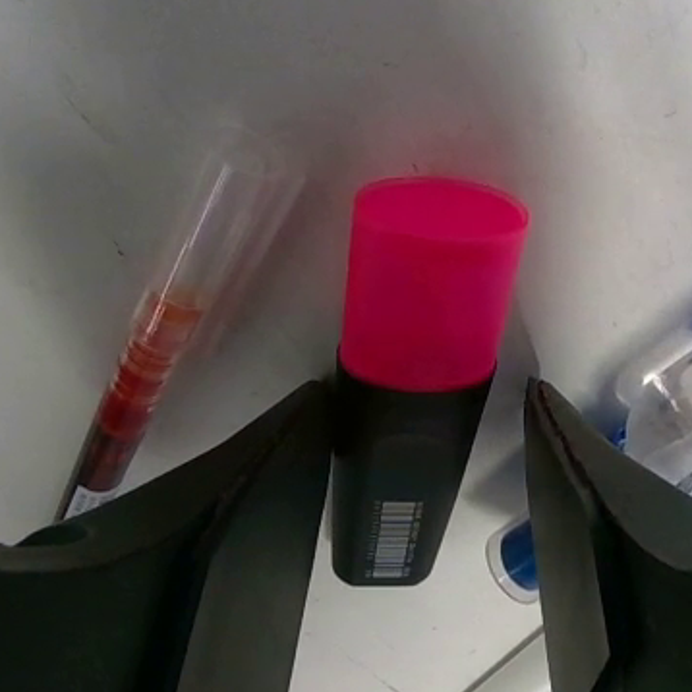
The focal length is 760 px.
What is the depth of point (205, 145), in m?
0.11
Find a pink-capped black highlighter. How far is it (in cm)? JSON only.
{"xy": [433, 240], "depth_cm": 10.4}
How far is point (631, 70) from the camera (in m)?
0.11
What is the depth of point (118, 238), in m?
0.12
